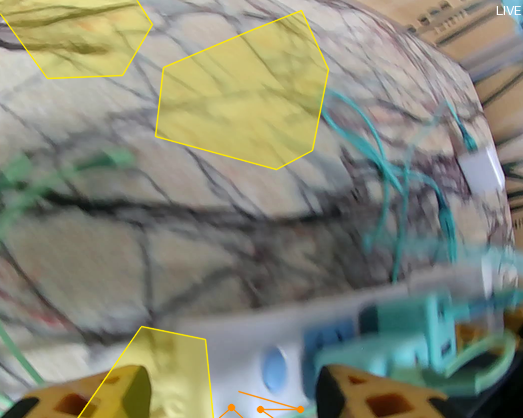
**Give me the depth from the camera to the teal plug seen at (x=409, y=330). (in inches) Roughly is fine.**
It's 5 inches away.

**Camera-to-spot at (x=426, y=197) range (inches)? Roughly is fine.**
11 inches.

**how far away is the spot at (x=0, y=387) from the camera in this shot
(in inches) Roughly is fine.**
Around 4 inches.

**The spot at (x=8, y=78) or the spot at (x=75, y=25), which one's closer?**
The spot at (x=8, y=78) is closer to the camera.

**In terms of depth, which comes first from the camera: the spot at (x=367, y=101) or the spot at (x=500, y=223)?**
The closer one is the spot at (x=367, y=101).

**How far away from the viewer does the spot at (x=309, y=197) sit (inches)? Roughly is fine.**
Roughly 8 inches from the viewpoint.

